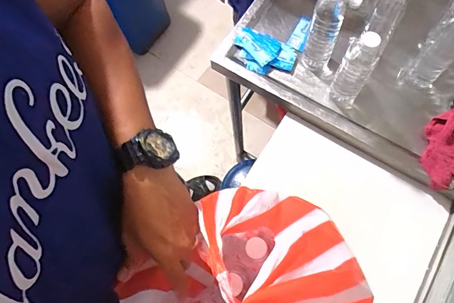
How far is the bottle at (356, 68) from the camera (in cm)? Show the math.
Opposite edges: (373, 31), (340, 102)
Actual size ≈ 15.5 cm
Size in pixels = sqrt((373 - 340)^2 + (102 - 31)^2) = 78 px
Focal length ≈ 330 px
Distance = focal length * actual size / size in pixels = 330 * 15.5 / 78 = 65.6 cm
